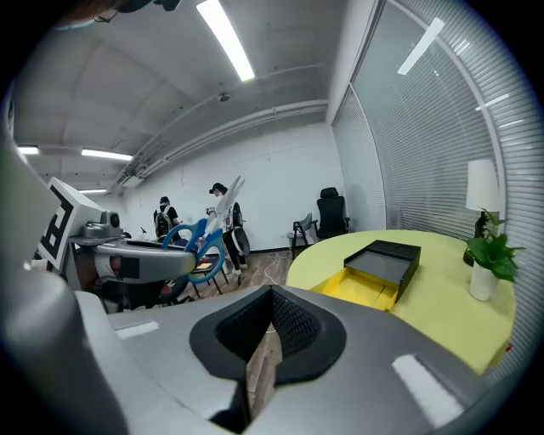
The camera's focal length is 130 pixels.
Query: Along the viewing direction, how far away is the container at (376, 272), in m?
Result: 0.314 metres
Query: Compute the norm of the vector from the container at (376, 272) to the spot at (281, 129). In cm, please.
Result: 307.1 centimetres
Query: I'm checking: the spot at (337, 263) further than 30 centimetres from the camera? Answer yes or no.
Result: yes
